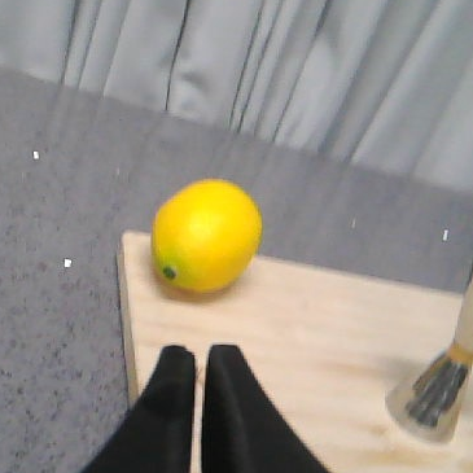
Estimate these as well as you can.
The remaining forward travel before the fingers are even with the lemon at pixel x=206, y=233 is 10 inches.
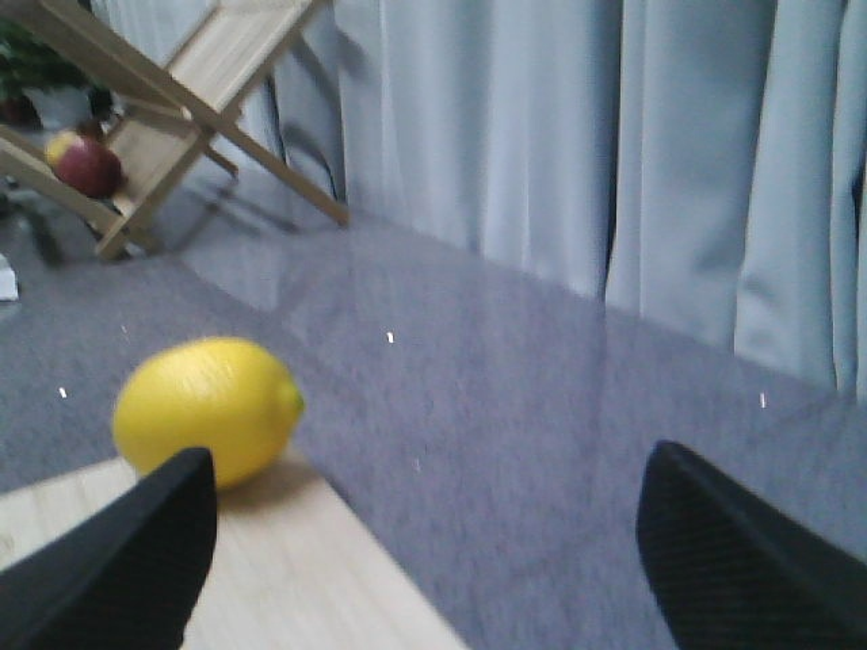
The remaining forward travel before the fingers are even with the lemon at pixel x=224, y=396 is 6 inches.
